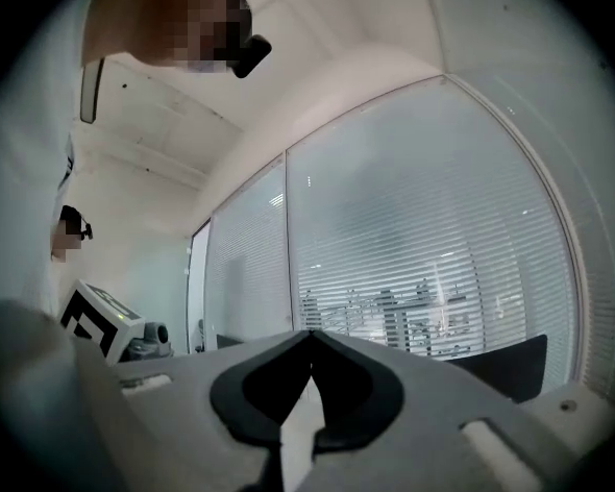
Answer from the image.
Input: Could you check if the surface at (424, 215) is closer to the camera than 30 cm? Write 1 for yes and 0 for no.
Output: 0
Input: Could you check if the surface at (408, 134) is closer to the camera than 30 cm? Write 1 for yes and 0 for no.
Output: 0
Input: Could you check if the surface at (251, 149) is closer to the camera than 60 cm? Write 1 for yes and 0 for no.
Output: 0
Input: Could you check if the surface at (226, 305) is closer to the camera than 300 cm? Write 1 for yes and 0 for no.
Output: 1
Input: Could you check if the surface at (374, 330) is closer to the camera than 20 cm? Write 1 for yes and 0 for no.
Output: 0
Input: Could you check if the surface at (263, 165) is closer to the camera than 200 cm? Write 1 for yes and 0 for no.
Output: 1
